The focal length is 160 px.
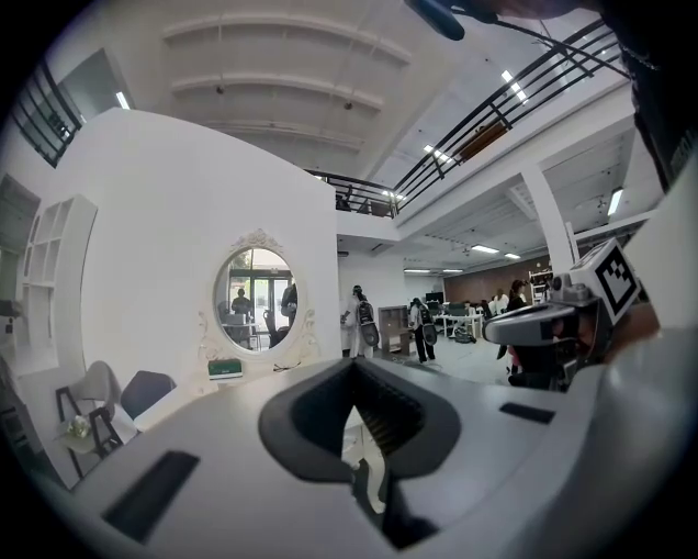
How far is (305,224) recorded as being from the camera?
101.9 cm

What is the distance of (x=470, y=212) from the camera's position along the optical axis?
2.338 metres

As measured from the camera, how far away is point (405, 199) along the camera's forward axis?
329.1 centimetres

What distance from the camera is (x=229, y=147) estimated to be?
0.885 metres

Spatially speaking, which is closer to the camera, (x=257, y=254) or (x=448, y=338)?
(x=257, y=254)

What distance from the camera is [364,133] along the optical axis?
3799 mm

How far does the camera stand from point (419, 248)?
3.980 meters

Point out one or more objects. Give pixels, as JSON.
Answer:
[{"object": "oval mirror", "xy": [260, 297]}]

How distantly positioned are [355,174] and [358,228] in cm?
315.3

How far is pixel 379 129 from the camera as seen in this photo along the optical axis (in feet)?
11.208

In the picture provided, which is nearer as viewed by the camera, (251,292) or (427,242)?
(251,292)

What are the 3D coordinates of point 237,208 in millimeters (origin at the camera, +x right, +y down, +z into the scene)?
(-682, -437, 862)

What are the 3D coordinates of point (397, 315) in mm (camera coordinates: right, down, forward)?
(1297, 966, 4248)

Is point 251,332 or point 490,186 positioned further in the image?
point 490,186

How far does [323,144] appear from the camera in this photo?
4.095 m

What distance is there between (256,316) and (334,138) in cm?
522.2

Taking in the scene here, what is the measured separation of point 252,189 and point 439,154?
3168 millimetres

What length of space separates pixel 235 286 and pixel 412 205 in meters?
3.138
